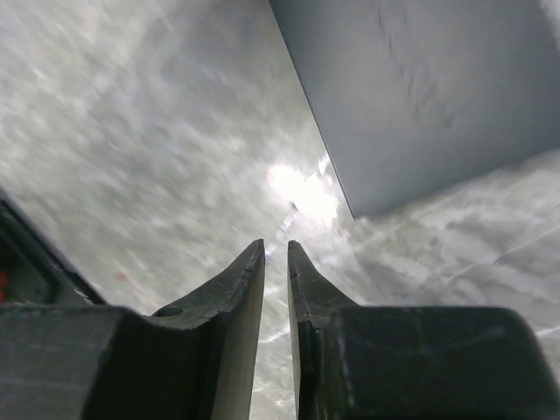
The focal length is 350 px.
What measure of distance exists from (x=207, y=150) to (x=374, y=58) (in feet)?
0.384

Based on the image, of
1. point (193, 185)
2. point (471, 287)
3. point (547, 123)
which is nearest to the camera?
point (547, 123)

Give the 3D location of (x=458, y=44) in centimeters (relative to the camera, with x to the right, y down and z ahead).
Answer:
(8.1, -7.8, 16.2)

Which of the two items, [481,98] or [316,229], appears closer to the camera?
[481,98]

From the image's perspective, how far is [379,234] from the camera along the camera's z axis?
18.7 cm

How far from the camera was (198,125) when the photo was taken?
9.00 inches

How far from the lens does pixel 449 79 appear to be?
0.165 meters

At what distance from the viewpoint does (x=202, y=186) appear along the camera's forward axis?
0.233 meters

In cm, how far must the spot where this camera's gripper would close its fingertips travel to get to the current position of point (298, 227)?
5.9

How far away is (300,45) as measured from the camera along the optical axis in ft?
0.600

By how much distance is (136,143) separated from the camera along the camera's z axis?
0.254 m

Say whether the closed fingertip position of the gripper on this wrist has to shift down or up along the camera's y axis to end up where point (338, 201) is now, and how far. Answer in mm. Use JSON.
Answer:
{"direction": "up", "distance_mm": 22}

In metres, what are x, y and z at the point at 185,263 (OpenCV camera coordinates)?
(-0.073, 0.040, 0.247)

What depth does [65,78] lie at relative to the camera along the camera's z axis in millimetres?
278

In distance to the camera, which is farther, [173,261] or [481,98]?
[173,261]

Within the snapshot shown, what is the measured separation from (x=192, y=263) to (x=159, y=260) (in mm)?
31

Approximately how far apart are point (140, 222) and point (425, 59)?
0.219m

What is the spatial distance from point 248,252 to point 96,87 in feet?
0.721

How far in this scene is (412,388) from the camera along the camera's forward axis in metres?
0.029

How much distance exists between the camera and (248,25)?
0.206m

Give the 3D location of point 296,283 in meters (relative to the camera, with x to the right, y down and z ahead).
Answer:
(0.003, 0.021, 0.097)

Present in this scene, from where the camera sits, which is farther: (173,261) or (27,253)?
(27,253)

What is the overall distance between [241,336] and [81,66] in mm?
277

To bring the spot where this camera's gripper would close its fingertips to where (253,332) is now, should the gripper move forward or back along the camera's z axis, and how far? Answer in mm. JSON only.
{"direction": "back", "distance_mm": 38}

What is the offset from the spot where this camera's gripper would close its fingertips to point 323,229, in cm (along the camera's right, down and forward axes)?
(2.7, -0.6, 5.1)

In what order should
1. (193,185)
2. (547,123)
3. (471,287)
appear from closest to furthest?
(547,123) < (471,287) < (193,185)

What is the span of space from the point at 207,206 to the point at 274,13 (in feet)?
0.409
